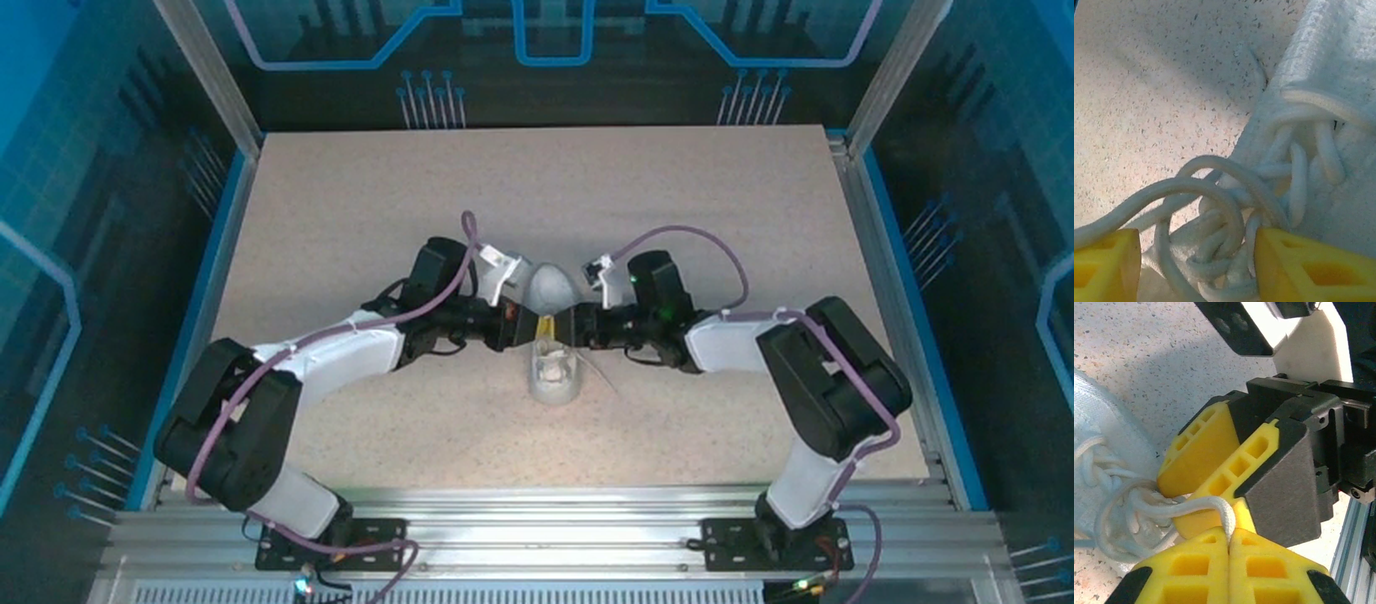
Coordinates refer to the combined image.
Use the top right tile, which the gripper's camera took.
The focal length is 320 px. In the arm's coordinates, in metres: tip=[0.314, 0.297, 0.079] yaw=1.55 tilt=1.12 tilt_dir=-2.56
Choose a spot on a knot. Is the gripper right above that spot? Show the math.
Knot: pixel (1223, 241)
Going straight down, the gripper lands at: (1215, 244)
Gap right in the image ≈ 0.001 m
Gap up in the image ≈ 0.000 m
Image right, in the arm's axes = (cos(yaw), sin(yaw)) = (cos(1.55), sin(1.55)) = (0.021, 1.000)
Image up, in the arm's axes = (-sin(yaw), cos(yaw)) = (-1.000, 0.021)
Move = gap right × image right + gap up × image up = 0.001 × (0.021, 1.000) + 0.000 × (-1.000, 0.021) = (0.000, 0.001) m
Target = tip + move = (0.314, 0.297) + (0.000, 0.001) = (0.314, 0.298) m
Length of the move = √(0.000² + 0.001²) = 0.001 m
Lined up (within 0.02 m)? 0.001 < 0.02, so yes
